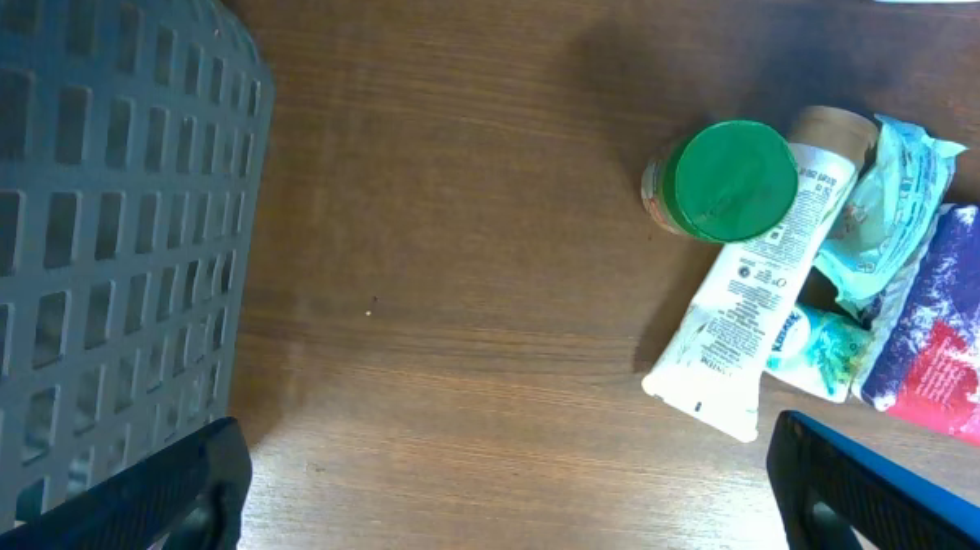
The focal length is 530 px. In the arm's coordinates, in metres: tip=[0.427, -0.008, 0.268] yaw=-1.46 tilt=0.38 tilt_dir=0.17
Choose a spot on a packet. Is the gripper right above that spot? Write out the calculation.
Packet: at (878, 230)
Where the gripper would land: (521, 278)
Error right in the image ~ 0.217 m
Error up in the image ~ 0.036 m
Image right, in the arm's axes = (cos(yaw), sin(yaw)) = (cos(-1.46), sin(-1.46)) = (0.111, -0.994)
Image up, in the arm's axes = (-sin(yaw), cos(yaw)) = (0.994, 0.111)
Move = error right * image right + error up * image up = 0.217 * (0.111, -0.994) + 0.036 * (0.994, 0.111) = (0.060, -0.212) m
New position = tip + move = (0.427, -0.008) + (0.060, -0.212) = (0.487, -0.220) m
Distance to move = sqrt(0.060**2 + (-0.212)**2) = 0.220 m
Lined up (within 0.02 m)? 0.220 >= 0.02, so no
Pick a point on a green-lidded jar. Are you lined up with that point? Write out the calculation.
Green-lidded jar: at (718, 189)
Where the gripper would land: (521, 278)
Error right in the image ~ 0.105 m
Error up in the image ~ 0.058 m
Image right, in the arm's axes = (cos(yaw), sin(yaw)) = (cos(-1.46), sin(-1.46)) = (0.111, -0.994)
Image up, in the arm's axes = (-sin(yaw), cos(yaw)) = (0.994, 0.111)
Move = error right * image right + error up * image up = 0.105 * (0.111, -0.994) + 0.058 * (0.994, 0.111) = (0.069, -0.098) m
New position = tip + move = (0.427, -0.008) + (0.069, -0.098) = (0.496, -0.106) m
Distance to move = sqrt(0.069**2 + (-0.098)**2) = 0.120 m
Lined up (within 0.02 m)? 0.120 >= 0.02, so no
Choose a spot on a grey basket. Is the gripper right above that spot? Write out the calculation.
Grey basket: at (132, 91)
Where the gripper would land: (521, 278)
Error right in the image ~ -0.150 m
Error up in the image ~ 0.089 m
Image right, in the arm's axes = (cos(yaw), sin(yaw)) = (cos(-1.46), sin(-1.46)) = (0.111, -0.994)
Image up, in the arm's axes = (-sin(yaw), cos(yaw)) = (0.994, 0.111)
Move = error right * image right + error up * image up = -0.150 * (0.111, -0.994) + 0.089 * (0.994, 0.111) = (0.072, 0.159) m
New position = tip + move = (0.427, -0.008) + (0.072, 0.159) = (0.499, 0.151) m
Distance to move = sqrt(0.072**2 + 0.159**2) = 0.175 m
Lined up (within 0.02 m)? 0.175 >= 0.02, so no
